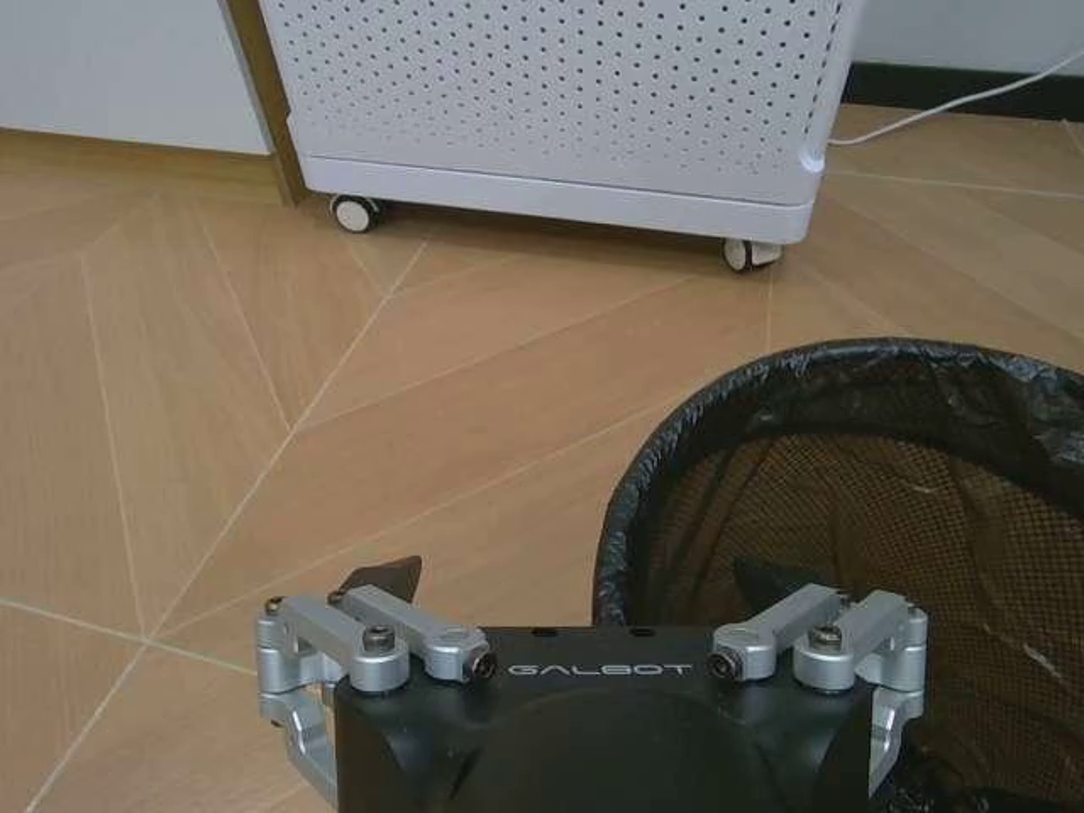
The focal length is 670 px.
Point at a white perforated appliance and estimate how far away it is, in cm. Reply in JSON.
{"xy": [652, 114], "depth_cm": 60.8}
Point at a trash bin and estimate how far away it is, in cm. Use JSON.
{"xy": [905, 466], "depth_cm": 28.5}
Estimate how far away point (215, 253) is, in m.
0.788
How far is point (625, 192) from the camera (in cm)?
66.8
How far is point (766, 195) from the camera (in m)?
0.633
